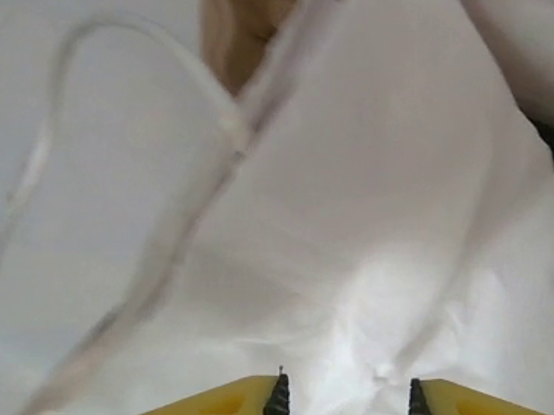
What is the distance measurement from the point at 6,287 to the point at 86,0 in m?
0.21

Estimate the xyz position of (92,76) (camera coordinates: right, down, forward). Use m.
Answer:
(-0.128, -0.093, 0.430)

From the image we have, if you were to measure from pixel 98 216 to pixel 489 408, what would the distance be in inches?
14.36

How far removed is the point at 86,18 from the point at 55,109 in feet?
0.23

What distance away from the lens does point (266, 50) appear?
33.1 centimetres

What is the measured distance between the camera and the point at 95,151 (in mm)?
419

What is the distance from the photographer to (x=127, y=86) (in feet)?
1.38

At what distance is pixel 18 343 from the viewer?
16.27 inches

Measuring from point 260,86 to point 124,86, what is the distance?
13.00 inches

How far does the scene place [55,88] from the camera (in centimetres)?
43.7

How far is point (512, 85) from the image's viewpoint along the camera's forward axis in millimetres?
202

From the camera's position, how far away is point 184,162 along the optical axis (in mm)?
399

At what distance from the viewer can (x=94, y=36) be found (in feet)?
1.43

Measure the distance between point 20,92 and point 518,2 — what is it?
0.39 meters

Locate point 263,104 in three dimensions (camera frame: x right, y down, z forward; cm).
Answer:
(-0.2, -2.0, 11.4)

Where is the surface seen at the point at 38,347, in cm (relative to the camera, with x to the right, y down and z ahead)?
(-15.5, 9.2, 40.9)

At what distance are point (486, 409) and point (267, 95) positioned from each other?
6.7 centimetres

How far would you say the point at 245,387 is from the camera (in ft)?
0.28
